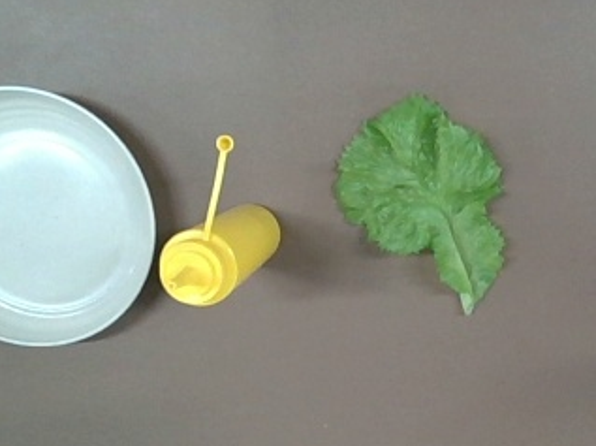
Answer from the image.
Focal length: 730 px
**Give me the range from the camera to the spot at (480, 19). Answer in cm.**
54.1 centimeters

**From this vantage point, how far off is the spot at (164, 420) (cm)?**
63.1 centimeters

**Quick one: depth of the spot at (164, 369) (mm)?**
624 millimeters

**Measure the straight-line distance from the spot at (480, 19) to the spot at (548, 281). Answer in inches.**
8.2 inches

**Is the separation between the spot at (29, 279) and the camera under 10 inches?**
nope

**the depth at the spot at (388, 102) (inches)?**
22.1 inches

